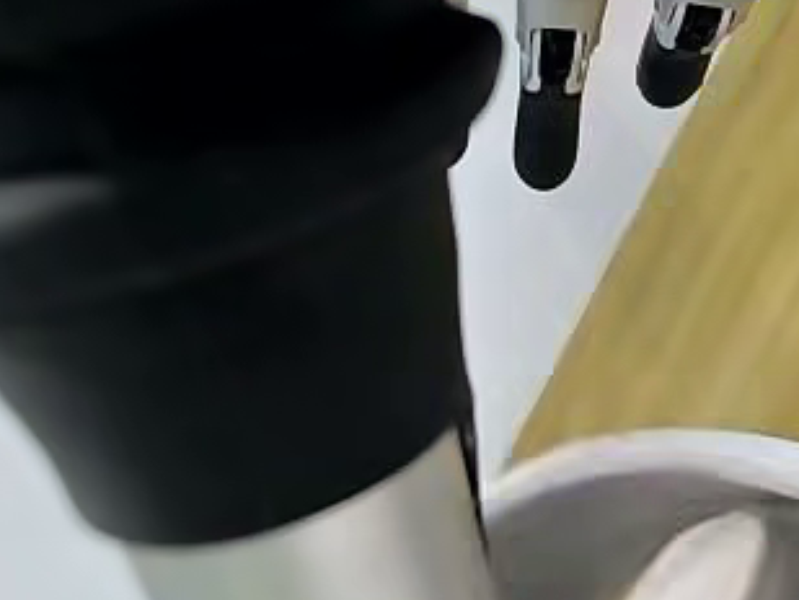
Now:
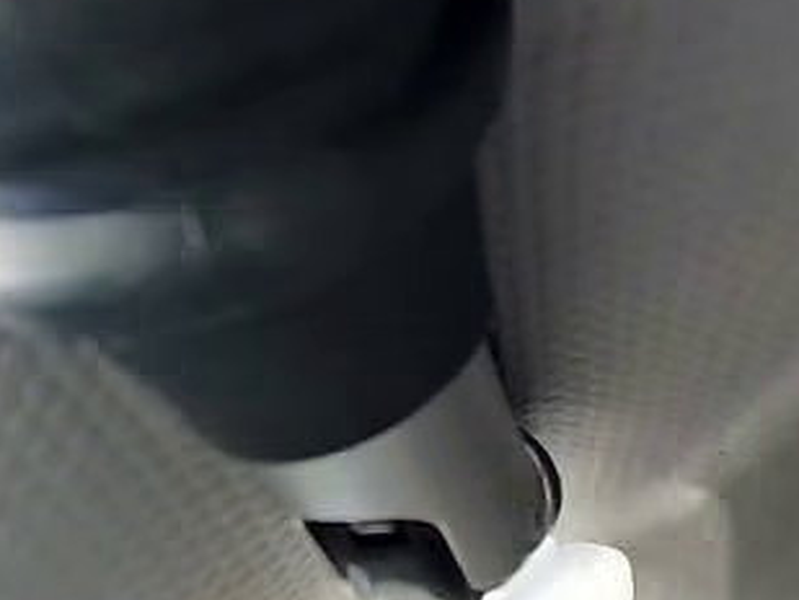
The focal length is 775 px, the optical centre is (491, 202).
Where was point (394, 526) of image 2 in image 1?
on the gripper
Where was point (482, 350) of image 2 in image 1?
on the gripper
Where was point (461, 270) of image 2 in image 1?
on the gripper
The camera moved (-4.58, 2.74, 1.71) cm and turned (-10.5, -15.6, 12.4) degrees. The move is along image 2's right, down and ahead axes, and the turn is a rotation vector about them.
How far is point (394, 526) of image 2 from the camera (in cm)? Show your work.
In image 1: it moves with the camera, so can't triangulate
Estimated depth: about 7.1 cm
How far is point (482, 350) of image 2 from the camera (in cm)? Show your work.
In image 1: it moves with the camera, so can't triangulate
Estimated depth: about 6.9 cm
